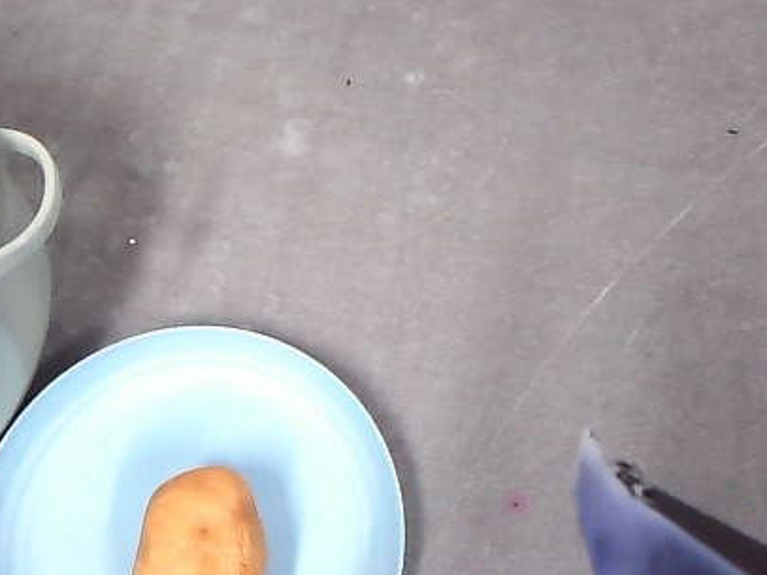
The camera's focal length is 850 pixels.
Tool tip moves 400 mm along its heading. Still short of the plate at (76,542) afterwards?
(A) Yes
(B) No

(B)

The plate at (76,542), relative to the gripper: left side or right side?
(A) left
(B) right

(A)

